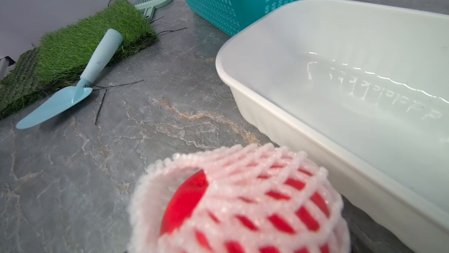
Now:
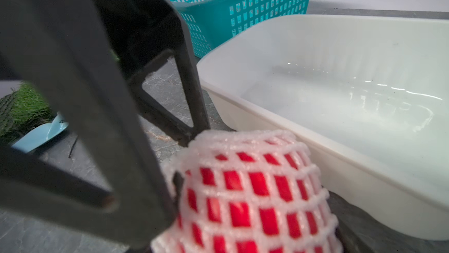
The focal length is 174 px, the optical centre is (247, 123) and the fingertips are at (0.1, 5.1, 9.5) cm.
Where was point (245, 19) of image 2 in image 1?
out of view
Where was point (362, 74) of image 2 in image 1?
[395, 76]
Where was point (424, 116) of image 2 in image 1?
out of view
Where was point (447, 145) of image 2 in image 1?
out of view
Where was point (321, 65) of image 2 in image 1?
[349, 60]
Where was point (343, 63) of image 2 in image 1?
[374, 62]
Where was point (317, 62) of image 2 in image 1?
[345, 56]
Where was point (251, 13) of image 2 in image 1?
out of view
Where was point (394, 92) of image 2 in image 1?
[429, 99]
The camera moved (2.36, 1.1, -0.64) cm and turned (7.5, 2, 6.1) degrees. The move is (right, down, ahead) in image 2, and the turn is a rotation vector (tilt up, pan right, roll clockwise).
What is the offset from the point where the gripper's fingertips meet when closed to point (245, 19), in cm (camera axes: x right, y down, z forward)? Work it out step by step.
Match in image 1: out of view, so can't triangulate
Depth ≈ 24.0 cm
Right of the camera ≈ -0.4 cm
Down from the camera ≈ -13.3 cm
From the fingertips = (right, down, depth) − fingertips = (-0.4, -13.3, 24.0) − (0.1, 5.1, 9.5) = (-0.5, -18.4, 14.5) cm
Would the fingertips close on that exact spot? no
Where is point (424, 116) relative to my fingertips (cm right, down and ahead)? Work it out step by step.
Match in image 1: out of view, so can't triangulate
Depth ≈ 15.6 cm
Right of the camera = (x − centre x) × depth ÷ focal length = (424 − 247) × 15.6 ÷ 174 = 15.9 cm
Down from the camera = (y − centre y) × depth ÷ focal length = (116 − 123) × 15.6 ÷ 174 = -0.6 cm
From the fingertips = (right, down, depth) − fingertips = (15.9, -0.6, 15.6) − (0.1, 5.1, 9.5) = (15.8, -5.7, 6.1) cm
Would the fingertips close on that exact spot? no
